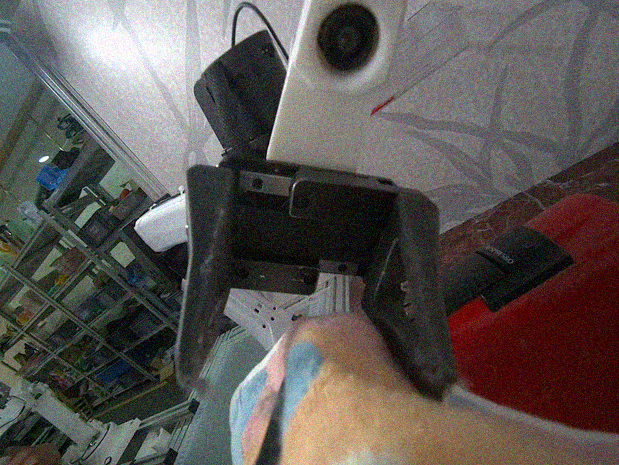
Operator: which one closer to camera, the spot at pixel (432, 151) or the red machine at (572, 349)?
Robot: red machine at (572, 349)
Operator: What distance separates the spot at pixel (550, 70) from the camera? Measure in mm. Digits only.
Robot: 523
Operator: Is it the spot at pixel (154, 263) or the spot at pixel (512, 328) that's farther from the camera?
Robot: spot at pixel (154, 263)
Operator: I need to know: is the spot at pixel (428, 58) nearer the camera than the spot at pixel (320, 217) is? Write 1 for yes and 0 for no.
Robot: 0
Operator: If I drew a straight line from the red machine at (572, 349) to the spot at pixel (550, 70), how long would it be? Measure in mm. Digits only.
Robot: 526
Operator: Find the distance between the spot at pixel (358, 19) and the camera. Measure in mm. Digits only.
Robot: 93
